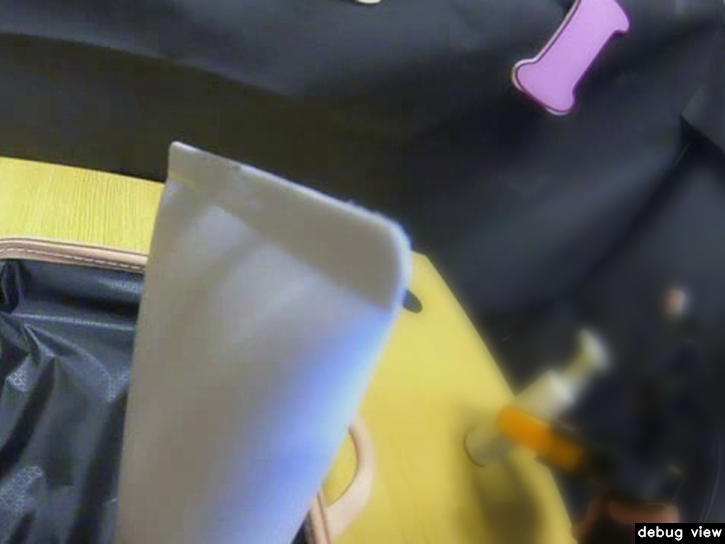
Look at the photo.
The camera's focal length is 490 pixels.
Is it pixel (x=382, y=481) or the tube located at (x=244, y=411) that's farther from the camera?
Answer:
Pixel (x=382, y=481), it's more distant.
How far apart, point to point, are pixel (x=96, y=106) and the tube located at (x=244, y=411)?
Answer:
Roughly 49.5 cm in a straight line.
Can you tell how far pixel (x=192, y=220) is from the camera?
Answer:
Estimated at 7.1 cm.
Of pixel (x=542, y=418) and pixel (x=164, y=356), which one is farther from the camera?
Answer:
I'd go with pixel (x=542, y=418).
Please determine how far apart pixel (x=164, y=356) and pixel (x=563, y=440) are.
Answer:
About 41.5 cm, straight-line.
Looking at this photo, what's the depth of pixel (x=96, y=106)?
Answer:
Maybe 42.5 cm.
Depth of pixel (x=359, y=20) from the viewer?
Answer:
It's roughly 47.3 cm from the lens.
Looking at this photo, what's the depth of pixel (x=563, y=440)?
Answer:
I'd say 38.8 cm.
